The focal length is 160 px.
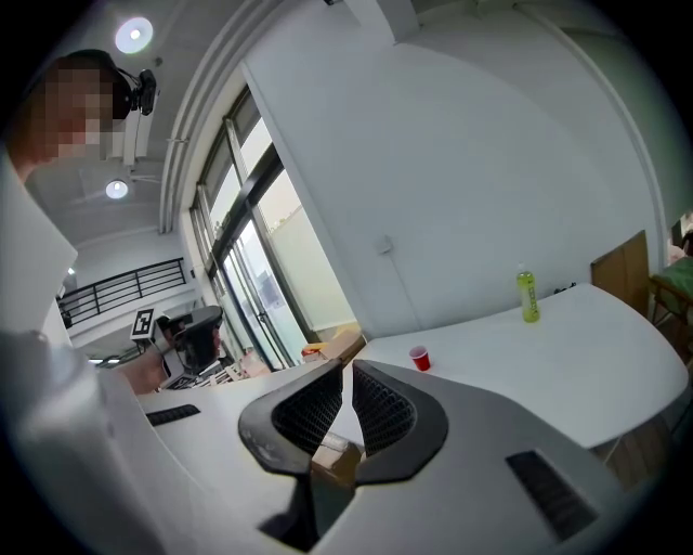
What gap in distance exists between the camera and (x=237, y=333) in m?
3.203

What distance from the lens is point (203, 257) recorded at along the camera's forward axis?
10.580 feet

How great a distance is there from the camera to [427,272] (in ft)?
2.634

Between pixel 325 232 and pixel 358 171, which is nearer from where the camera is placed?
pixel 358 171

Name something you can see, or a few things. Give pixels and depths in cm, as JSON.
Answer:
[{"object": "cup", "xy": [419, 357], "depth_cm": 51.6}]

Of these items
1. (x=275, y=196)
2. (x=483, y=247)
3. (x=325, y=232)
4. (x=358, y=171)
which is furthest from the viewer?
(x=275, y=196)

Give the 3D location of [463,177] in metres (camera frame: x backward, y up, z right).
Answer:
(-0.602, 0.480, 0.542)

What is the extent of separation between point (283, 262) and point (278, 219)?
49.2cm

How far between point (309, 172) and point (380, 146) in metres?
0.496

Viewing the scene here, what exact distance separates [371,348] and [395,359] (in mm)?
210

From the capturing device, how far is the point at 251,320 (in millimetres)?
2578

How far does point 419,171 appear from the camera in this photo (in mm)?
691

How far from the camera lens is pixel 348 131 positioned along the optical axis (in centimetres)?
78.2

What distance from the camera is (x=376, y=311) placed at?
3.270ft

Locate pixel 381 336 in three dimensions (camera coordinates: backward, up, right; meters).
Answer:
(-1.021, -0.370, 0.216)

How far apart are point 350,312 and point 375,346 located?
62.7cm

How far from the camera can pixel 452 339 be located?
0.632m
